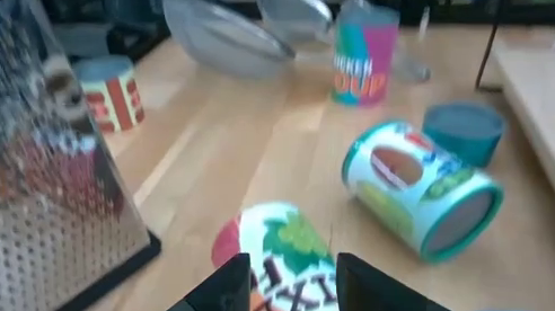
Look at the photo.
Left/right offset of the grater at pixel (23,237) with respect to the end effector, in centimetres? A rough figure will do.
13 to the left
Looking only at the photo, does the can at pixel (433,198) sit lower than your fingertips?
no
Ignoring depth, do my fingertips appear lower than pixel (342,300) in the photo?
no
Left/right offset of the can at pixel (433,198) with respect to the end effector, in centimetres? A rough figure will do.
9 to the right
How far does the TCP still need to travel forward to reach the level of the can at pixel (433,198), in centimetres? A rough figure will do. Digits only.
10
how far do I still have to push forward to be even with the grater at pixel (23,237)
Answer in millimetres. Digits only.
72
